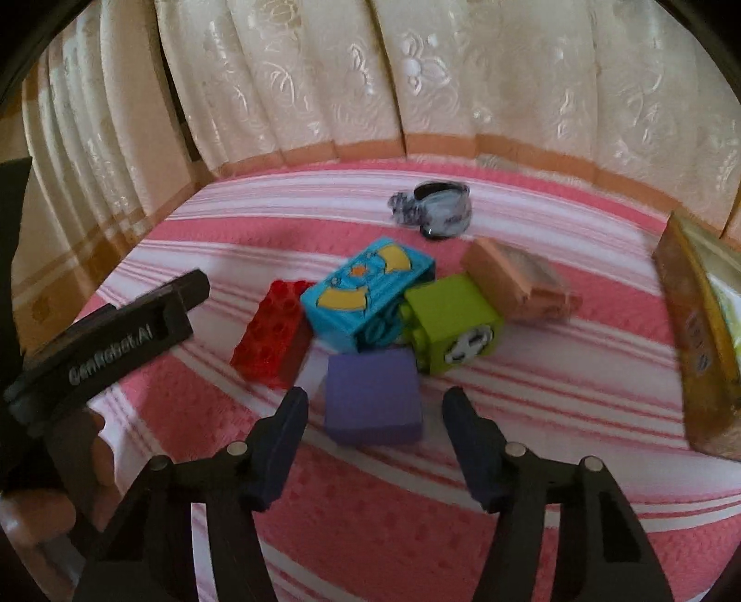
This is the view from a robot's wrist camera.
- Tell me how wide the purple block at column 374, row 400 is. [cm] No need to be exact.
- About 4 centimetres.
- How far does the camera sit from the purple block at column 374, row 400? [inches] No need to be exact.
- About 4 inches.
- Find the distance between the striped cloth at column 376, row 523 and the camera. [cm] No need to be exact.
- About 9 centimetres.
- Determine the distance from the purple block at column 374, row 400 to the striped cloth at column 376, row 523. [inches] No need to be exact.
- About 2 inches.
